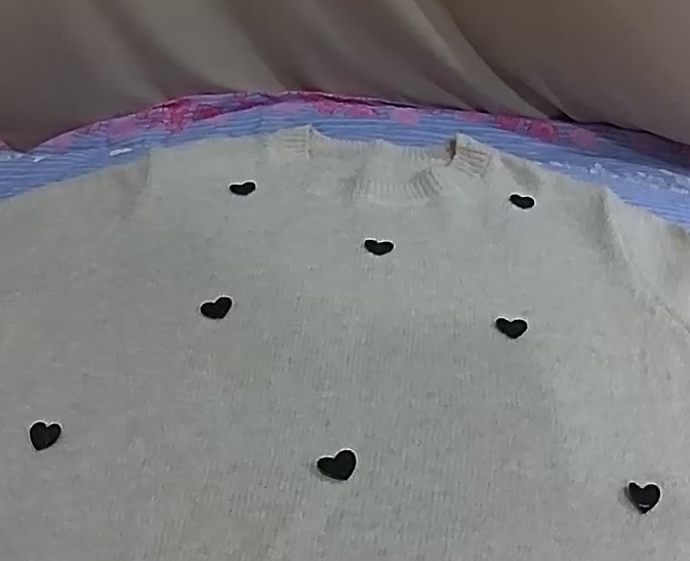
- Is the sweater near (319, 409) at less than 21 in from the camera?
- yes
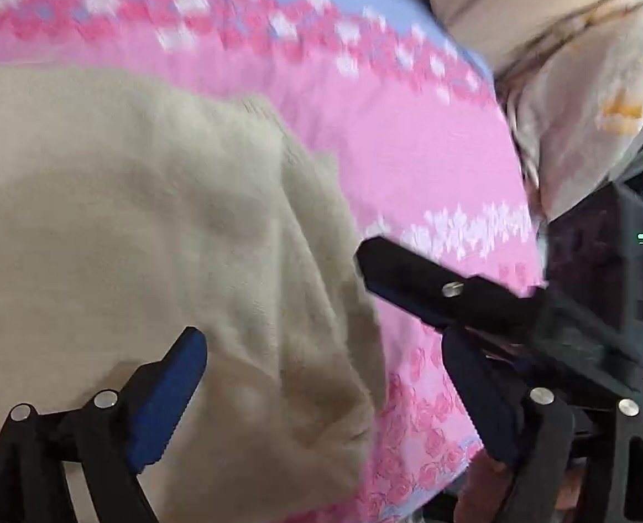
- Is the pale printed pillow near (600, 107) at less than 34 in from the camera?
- yes
